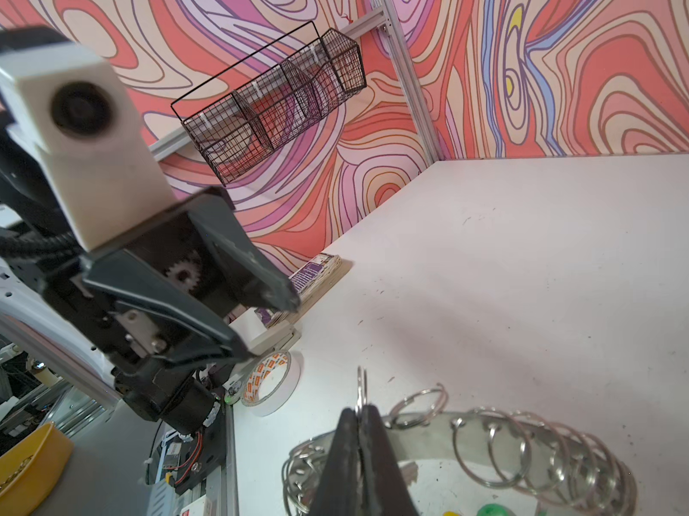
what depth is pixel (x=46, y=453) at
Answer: 54.4 cm
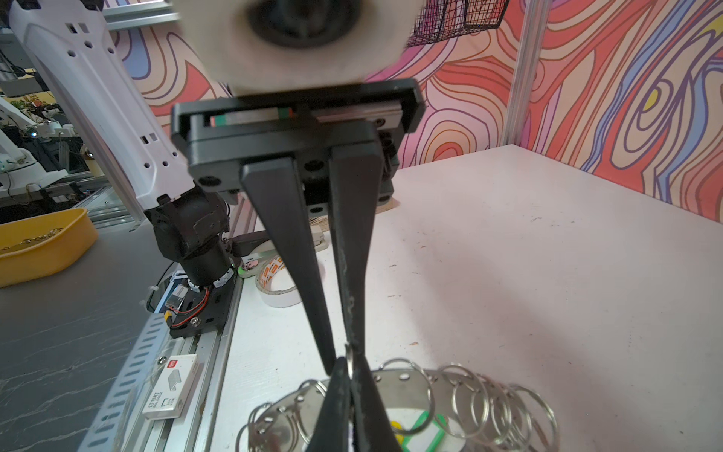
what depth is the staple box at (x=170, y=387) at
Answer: 26.6 cm
